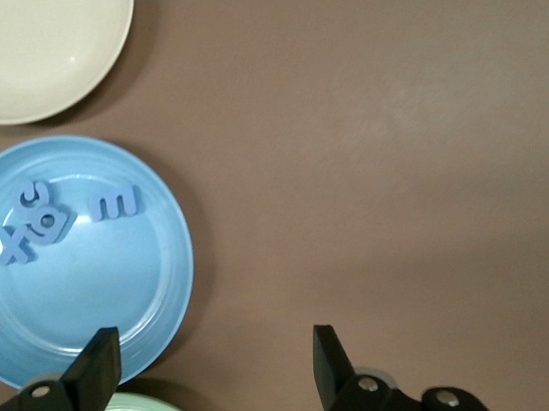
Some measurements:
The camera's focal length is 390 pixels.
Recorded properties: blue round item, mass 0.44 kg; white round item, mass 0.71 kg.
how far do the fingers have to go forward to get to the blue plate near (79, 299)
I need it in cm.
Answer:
14.7
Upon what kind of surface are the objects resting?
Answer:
A plain brown surface
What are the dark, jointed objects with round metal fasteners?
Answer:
Gripper fingers
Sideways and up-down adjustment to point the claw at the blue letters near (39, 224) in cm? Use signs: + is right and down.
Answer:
[-15.0, -2.0]
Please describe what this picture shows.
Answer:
The picture shows a blue plate holding several blue letter-shaped pieces on a brown surface, with parts of a white dish and a pale green object at the edges and two black gripper fingers at the bottom.
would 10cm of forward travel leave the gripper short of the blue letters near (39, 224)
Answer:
Yes.
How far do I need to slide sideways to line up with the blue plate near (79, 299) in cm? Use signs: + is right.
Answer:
-12.0
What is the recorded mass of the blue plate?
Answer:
0.44 kg
